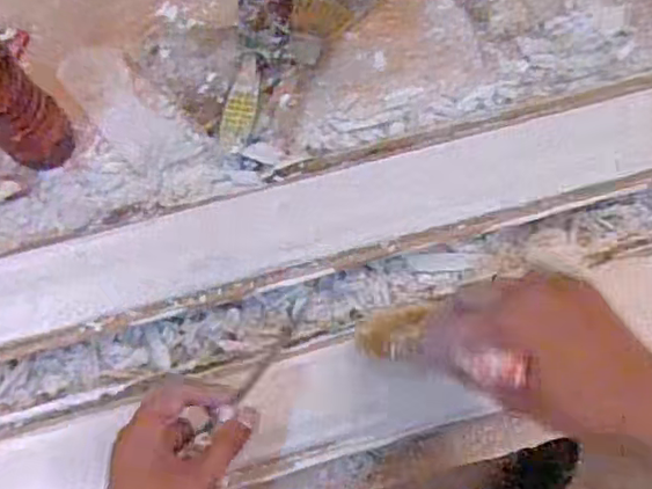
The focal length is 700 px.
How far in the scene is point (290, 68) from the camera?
64.8 centimetres

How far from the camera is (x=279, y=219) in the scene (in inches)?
23.10

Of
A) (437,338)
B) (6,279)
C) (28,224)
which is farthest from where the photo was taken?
(28,224)

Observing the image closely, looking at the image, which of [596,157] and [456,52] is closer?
[596,157]

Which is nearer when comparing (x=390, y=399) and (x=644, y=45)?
(x=390, y=399)

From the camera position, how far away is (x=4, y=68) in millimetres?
518

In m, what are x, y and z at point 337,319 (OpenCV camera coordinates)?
(0.010, 0.064, 0.599)

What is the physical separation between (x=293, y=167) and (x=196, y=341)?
0.170m

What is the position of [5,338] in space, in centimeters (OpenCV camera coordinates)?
(-26.1, 7.7, 57.0)

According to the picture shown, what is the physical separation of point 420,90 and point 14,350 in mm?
432

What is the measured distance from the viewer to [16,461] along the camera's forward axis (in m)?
0.552

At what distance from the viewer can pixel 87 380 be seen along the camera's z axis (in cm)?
59.7

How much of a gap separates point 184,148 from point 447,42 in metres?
0.276

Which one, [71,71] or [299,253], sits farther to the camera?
[71,71]

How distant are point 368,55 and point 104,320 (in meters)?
0.347

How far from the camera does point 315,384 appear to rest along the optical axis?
561mm

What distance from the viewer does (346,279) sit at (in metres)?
0.601

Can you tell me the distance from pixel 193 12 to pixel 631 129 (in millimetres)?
426

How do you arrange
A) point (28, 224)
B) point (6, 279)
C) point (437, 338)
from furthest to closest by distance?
1. point (28, 224)
2. point (6, 279)
3. point (437, 338)

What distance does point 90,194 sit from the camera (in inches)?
25.23

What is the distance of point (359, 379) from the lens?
0.565 m

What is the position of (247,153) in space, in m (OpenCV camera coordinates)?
(-0.069, -0.080, 0.610)

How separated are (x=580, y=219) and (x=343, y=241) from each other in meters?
0.211
